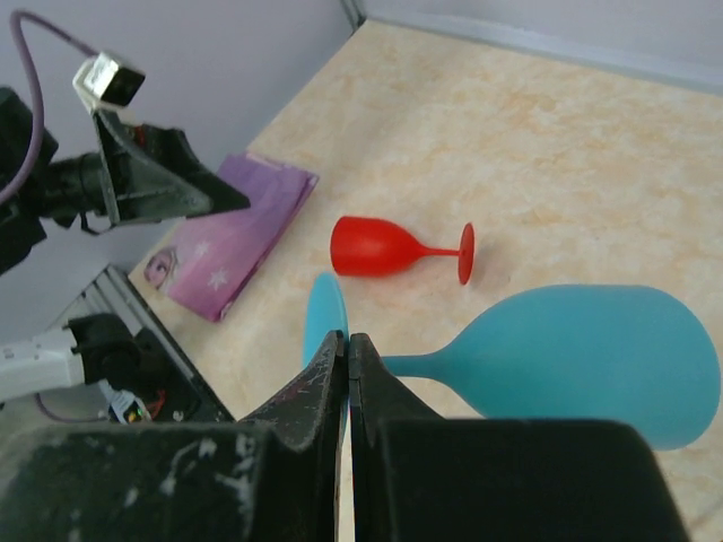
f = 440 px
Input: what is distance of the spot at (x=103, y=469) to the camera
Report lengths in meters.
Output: Somewhere near 0.031 meters.
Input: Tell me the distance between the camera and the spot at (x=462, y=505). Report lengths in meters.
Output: About 0.030 meters from the camera.
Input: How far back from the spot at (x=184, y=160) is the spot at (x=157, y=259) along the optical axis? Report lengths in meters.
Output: 0.297 meters.
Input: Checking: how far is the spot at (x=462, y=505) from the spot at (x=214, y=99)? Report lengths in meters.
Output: It's about 0.930 meters.
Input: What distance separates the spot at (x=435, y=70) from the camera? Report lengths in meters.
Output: About 0.755 meters.
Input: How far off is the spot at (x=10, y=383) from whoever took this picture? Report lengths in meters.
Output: The camera is 0.497 meters from the spot at (x=10, y=383).
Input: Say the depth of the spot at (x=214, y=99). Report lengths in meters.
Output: 0.842 meters, roughly.
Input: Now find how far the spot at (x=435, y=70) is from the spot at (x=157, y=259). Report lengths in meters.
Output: It comes to 0.583 meters.
